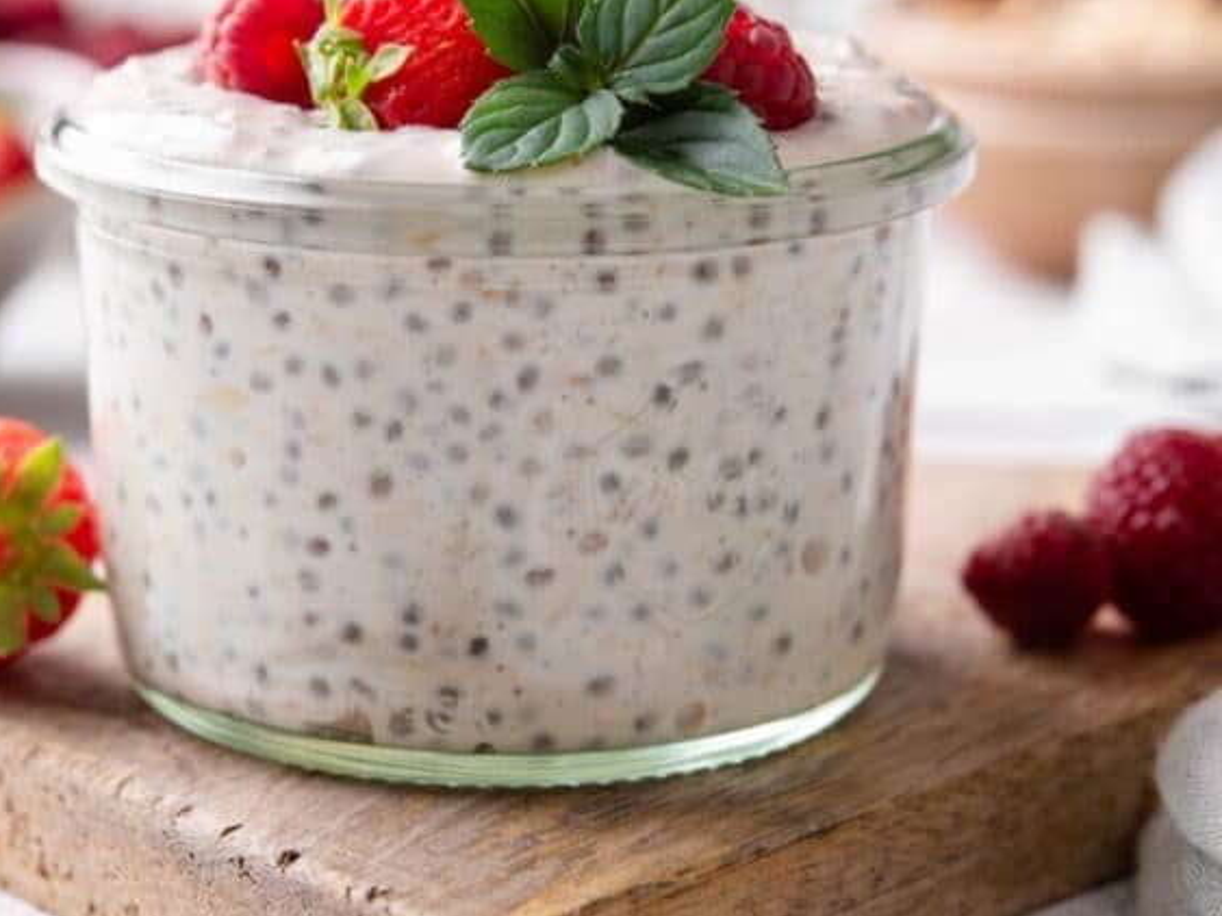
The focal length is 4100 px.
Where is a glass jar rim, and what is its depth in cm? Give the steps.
Location: (513, 196)
Opposite edges: (57, 189), (969, 176)
Size in pixels = √((969 - 57)² + (189 - 176)²) = 912 px
Actual size ≈ 8.7 cm
Depth = focal length · actual size / size in pixels = 4100 · 8.7 / 912 = 39.1 cm
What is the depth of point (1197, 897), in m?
0.397
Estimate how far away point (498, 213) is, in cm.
38.2
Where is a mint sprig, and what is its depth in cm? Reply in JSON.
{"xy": [602, 59], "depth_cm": 38.7}
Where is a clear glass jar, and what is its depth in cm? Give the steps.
Location: (502, 450)
Opposite edges: (98, 456), (906, 443)
Size in pixels = √((906 - 98)² + (456 - 443)²) = 808 px
Actual size ≈ 7.8 cm
Depth = focal length · actual size / size in pixels = 4100 · 7.8 / 808 = 39.6 cm
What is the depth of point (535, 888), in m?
0.383
